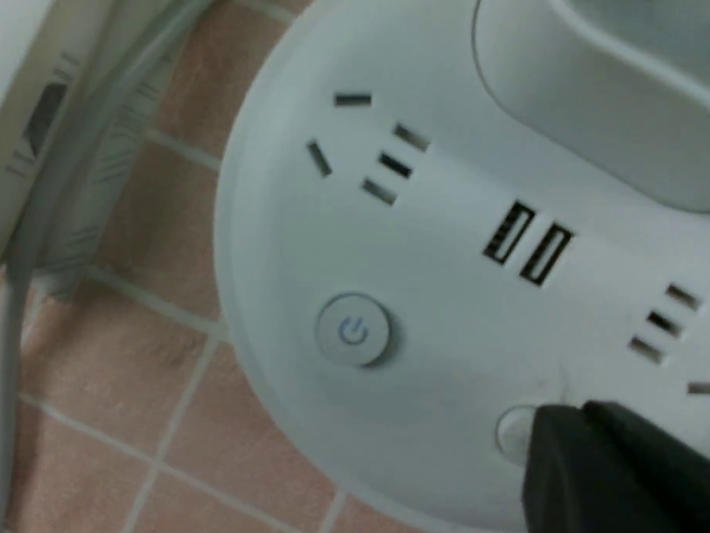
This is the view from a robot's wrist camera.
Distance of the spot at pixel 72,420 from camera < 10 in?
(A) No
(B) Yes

B

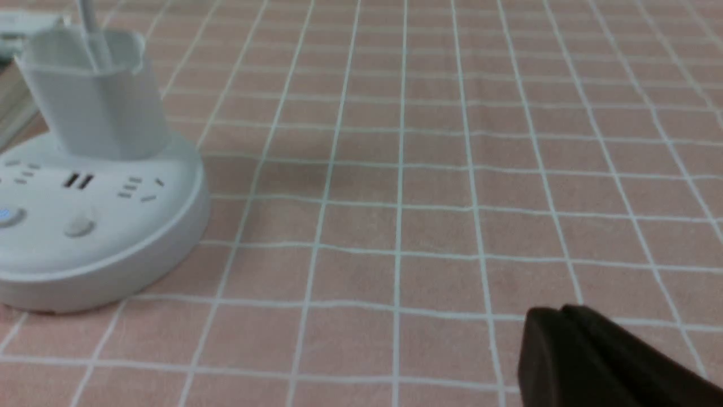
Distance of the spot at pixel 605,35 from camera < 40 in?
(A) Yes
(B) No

A

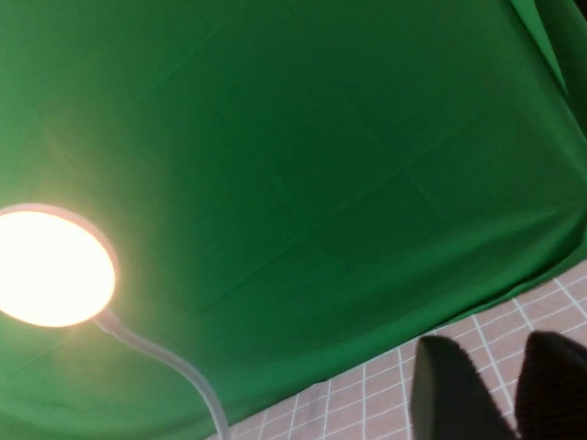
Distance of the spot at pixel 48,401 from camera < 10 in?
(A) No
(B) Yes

A

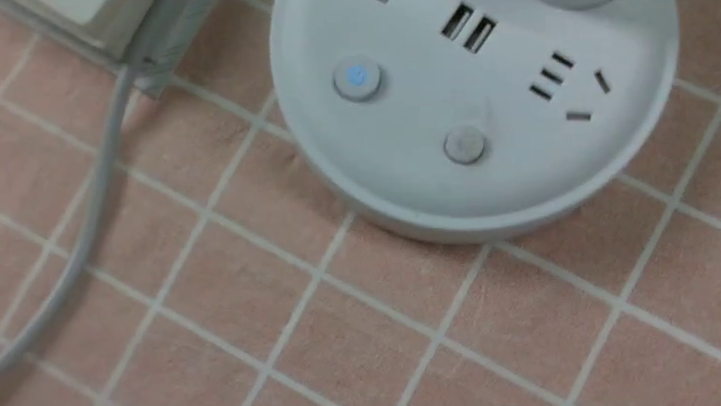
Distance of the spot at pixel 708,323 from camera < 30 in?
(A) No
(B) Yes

B

